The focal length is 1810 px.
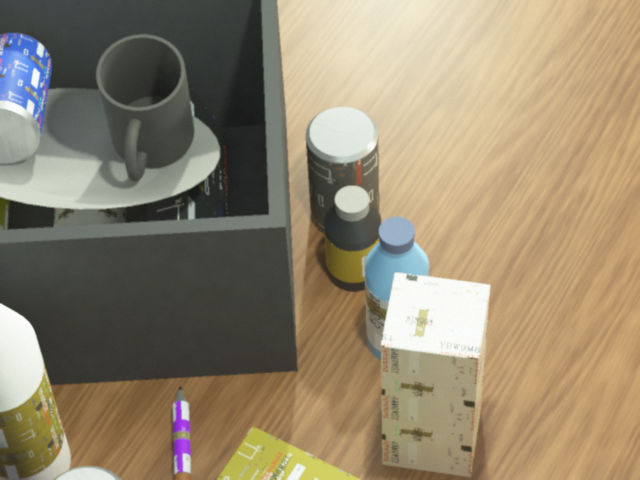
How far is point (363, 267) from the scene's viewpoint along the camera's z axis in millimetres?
1651

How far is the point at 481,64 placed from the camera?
183.9 centimetres

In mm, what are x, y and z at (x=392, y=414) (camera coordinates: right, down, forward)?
(60, 145, 1500)

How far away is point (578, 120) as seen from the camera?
5.877ft

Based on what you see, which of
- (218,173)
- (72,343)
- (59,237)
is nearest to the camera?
(59,237)

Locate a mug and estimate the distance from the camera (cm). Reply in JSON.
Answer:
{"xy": [146, 84], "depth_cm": 162.0}

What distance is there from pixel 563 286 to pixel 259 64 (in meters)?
0.356

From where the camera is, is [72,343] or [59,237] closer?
[59,237]

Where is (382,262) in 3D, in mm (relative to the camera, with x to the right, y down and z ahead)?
(53, 19, 1529)

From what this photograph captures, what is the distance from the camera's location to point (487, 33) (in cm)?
186.3

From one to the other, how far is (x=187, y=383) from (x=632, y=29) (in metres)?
0.605

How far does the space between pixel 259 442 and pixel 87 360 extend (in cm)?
17.1

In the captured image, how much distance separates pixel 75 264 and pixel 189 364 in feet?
0.593

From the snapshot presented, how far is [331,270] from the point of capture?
1670mm

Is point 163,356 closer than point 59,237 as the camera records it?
No

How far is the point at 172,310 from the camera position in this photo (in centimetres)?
154.3

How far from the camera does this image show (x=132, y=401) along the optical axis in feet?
5.311

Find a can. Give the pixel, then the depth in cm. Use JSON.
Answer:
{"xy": [341, 157], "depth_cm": 161.9}

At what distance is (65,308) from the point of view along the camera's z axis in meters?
1.533
